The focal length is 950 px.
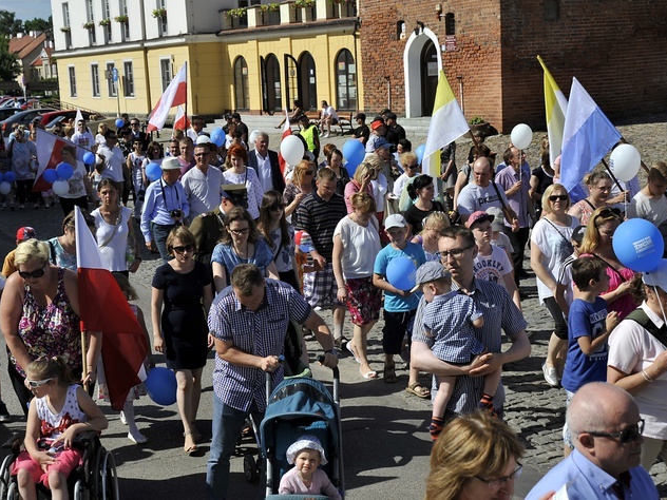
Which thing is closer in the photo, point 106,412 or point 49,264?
point 49,264

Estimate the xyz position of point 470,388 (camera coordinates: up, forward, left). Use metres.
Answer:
(-0.83, 5.65, -0.82)

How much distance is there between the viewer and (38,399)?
5.73 metres

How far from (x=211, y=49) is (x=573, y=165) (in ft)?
114

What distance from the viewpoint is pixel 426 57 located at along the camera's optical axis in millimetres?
29431

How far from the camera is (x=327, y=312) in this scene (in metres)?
11.4

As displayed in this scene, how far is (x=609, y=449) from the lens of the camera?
348cm

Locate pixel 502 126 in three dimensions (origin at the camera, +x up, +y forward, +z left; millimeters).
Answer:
(3355, 25615, -4583)

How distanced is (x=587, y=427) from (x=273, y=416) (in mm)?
2177

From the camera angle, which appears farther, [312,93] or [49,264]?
[312,93]

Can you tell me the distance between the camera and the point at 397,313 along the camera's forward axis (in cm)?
851

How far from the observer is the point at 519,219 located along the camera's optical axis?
36.4 ft

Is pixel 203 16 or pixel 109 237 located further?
pixel 203 16

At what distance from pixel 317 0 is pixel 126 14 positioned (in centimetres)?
1472

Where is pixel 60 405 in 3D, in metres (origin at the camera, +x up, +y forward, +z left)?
(-0.94, 5.71, 1.64)

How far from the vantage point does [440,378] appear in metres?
5.66

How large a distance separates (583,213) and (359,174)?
3002 mm

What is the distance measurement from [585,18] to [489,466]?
2470cm

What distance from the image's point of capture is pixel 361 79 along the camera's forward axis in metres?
33.9

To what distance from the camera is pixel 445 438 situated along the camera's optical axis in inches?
137

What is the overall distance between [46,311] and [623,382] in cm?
370

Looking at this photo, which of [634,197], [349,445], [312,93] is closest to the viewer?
[349,445]

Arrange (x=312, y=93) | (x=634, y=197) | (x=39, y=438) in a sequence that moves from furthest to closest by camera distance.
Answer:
(x=312, y=93) > (x=634, y=197) > (x=39, y=438)
